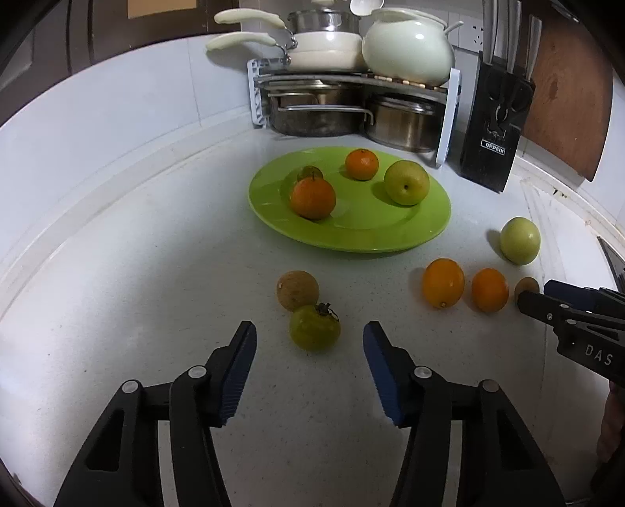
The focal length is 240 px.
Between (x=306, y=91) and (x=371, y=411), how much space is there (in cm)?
44.8

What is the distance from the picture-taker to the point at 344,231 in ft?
0.668

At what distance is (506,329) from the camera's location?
0.460ft

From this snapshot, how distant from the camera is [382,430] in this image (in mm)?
103

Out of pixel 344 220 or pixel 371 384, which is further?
pixel 344 220

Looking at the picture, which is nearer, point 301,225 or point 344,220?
point 301,225

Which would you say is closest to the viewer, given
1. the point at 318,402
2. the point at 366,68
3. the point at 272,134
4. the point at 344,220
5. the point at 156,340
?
the point at 318,402

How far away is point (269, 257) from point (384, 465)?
174mm

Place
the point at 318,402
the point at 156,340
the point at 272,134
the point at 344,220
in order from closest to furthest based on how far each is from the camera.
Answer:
the point at 318,402 → the point at 156,340 → the point at 344,220 → the point at 272,134

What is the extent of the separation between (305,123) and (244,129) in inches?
6.31

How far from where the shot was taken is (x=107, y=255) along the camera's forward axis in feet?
0.681

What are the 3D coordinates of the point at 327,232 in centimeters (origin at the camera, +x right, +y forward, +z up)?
(1.3, 20.0, 1.8)

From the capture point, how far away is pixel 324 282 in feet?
0.592

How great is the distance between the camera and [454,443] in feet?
0.294

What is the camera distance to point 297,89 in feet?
1.148

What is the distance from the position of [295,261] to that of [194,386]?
140mm

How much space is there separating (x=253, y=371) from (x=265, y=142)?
403mm

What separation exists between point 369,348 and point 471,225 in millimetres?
220

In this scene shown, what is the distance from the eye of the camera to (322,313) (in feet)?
0.437

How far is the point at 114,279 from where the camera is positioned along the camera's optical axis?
182 mm

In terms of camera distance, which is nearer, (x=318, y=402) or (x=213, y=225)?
(x=318, y=402)

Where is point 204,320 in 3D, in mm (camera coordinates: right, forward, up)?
(-77, 156, -48)

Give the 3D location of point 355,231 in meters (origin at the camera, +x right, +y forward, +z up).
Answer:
(0.036, 0.206, 0.019)
